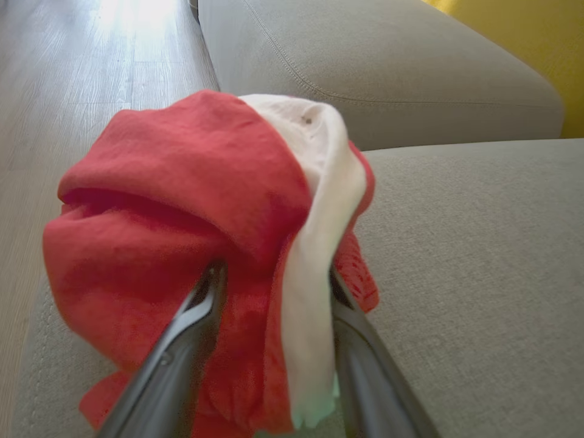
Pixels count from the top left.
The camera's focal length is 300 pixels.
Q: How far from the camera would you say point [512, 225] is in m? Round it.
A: Estimated at 0.23 m.
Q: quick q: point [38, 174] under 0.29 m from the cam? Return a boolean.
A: false
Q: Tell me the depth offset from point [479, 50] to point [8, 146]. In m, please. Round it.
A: Just about 0.14 m.
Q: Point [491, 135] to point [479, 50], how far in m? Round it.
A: Roughly 0.18 m.
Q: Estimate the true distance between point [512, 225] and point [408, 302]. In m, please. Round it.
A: About 0.12 m.
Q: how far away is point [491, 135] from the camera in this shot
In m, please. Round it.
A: Maybe 0.50 m.
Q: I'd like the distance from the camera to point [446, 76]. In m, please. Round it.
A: It's roughly 0.46 m from the lens.
